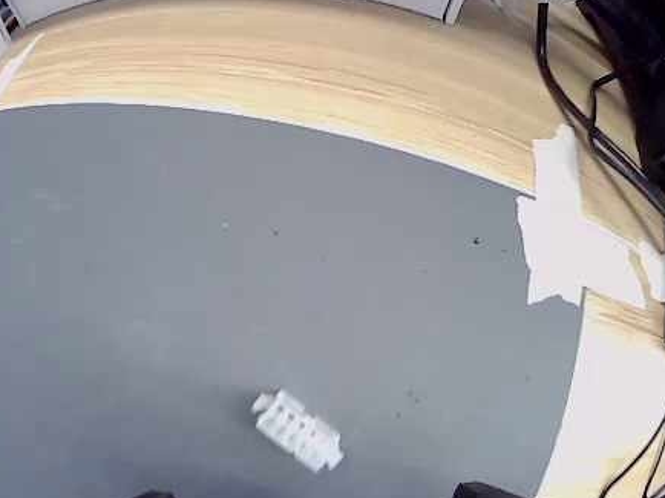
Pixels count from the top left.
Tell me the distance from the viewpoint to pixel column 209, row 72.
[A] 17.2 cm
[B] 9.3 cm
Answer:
A
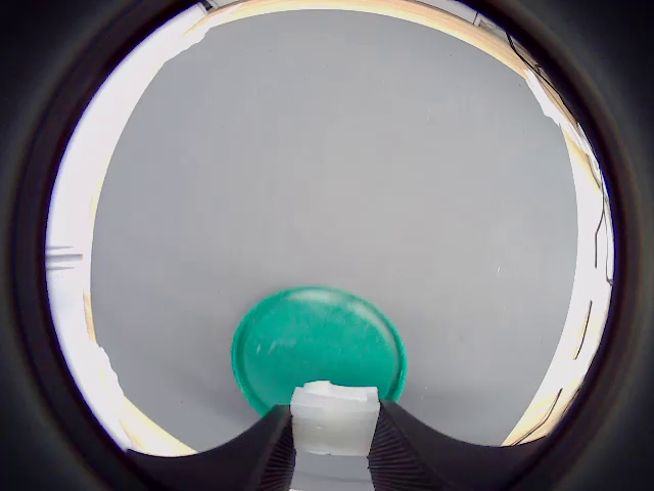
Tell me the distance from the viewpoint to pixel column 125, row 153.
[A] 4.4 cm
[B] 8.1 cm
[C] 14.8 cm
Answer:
C
